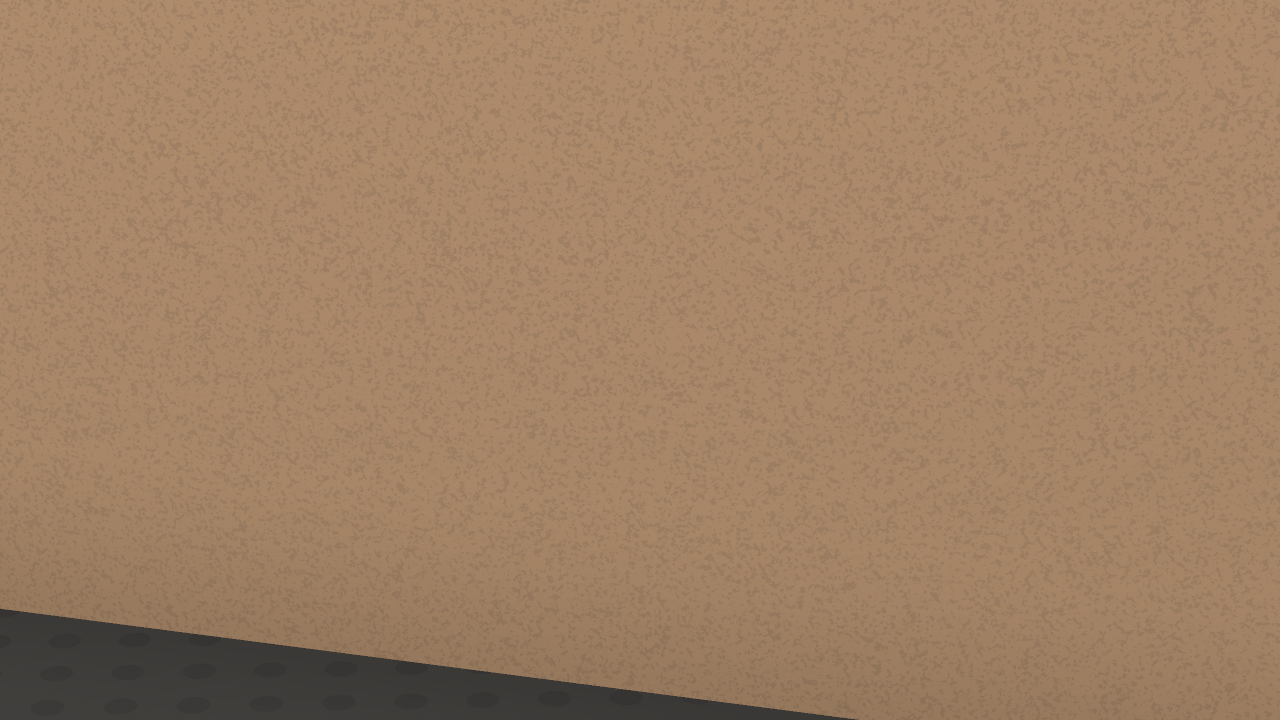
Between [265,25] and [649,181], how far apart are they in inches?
3.24

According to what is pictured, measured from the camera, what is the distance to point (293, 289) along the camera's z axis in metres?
0.575

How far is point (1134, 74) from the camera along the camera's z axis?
518 millimetres

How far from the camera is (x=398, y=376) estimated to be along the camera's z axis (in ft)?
1.891

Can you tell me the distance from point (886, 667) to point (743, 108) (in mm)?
121

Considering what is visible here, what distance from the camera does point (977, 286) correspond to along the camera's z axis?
540 millimetres

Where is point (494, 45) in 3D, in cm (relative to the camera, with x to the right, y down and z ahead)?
(-2.8, -6.1, 54.6)

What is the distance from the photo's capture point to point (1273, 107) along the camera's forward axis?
51.5cm

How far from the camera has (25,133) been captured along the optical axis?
576 millimetres

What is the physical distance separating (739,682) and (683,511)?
40 millimetres

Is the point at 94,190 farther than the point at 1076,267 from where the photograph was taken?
Yes

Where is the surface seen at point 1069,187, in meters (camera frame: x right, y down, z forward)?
(0.081, -0.032, 0.529)

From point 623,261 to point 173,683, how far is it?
133 mm

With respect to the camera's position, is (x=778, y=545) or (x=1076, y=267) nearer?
(x=1076, y=267)

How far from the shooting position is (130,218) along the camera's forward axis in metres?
0.578

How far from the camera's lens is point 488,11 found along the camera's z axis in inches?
21.40

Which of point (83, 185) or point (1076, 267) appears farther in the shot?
point (83, 185)

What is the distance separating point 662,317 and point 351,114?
0.074m

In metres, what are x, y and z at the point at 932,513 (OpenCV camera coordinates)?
(0.058, 0.031, 0.559)

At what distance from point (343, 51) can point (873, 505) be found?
0.454 feet

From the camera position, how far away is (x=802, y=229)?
544mm
